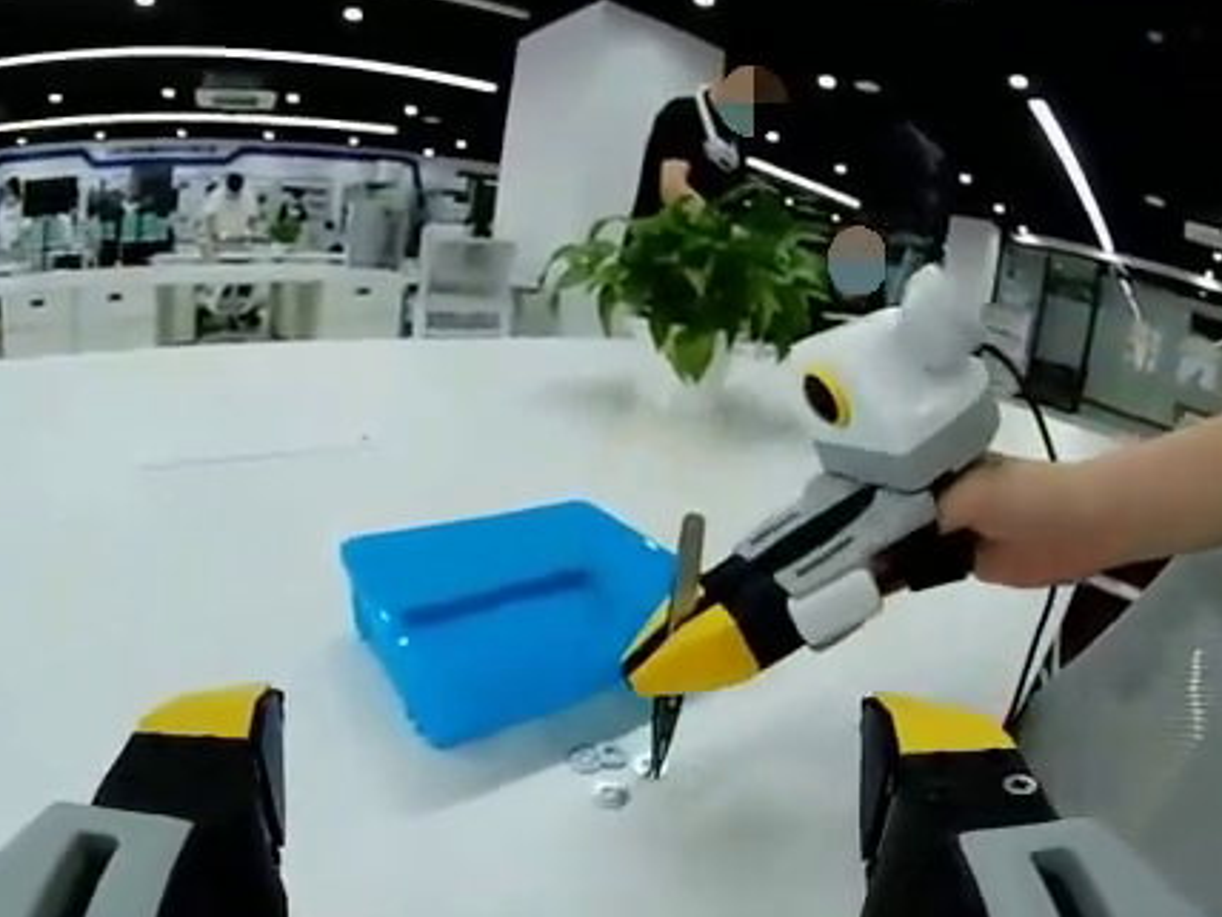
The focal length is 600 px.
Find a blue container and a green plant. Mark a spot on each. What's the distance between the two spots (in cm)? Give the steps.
Blue container: at (498, 621), depth ≈ 32.9 cm
Green plant: at (732, 269), depth ≈ 72.8 cm
Difference in the image plane ≈ 38.0 cm
Depth difference = 72.8 - 32.9 = 39.9 cm
Straight-line distance = sqrt(difference in the image plane^2 + depth difference^2) = sqrt(38.0^2 + 39.9^2) = 55.1 cm
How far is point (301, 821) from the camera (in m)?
0.176
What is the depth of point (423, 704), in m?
0.224
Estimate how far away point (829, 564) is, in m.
0.201
